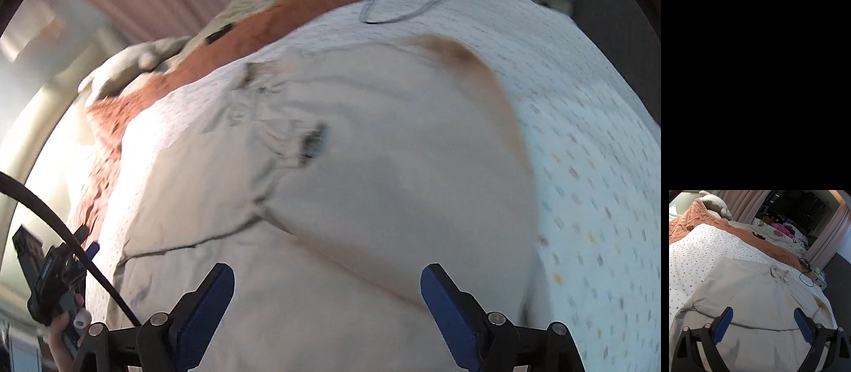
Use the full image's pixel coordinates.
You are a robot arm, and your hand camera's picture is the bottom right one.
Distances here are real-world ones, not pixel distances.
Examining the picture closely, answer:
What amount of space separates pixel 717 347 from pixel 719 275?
228 mm

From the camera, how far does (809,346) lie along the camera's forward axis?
208mm

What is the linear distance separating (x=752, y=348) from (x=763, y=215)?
190.8cm

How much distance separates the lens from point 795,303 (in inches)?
14.43

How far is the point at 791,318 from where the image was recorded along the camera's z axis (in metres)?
0.28

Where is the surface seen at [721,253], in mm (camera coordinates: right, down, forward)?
(-194, -143, 391)

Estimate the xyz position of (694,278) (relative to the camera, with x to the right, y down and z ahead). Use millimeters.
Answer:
(-216, -12, 221)

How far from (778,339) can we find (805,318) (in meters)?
0.18

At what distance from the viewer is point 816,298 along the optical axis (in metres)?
0.52

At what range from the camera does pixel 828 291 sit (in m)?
1.29

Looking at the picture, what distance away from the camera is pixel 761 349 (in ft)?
0.55

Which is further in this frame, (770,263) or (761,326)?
(770,263)

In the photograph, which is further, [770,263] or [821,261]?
[821,261]

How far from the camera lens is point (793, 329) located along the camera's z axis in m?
0.25

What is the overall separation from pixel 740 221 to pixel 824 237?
4.691 ft

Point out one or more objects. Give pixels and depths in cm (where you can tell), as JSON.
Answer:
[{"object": "white bedside cabinet", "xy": [819, 280], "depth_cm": 125.7}, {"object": "black cable", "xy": [808, 285]}, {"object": "large beige collared garment", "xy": [752, 293], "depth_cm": 29.6}, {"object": "flower-print bedsheet", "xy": [686, 263]}, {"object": "orange-brown quilt", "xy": [679, 227]}, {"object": "dark floor", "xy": [847, 301]}]

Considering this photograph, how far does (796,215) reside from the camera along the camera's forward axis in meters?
1.36

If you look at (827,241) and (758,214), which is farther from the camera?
(758,214)
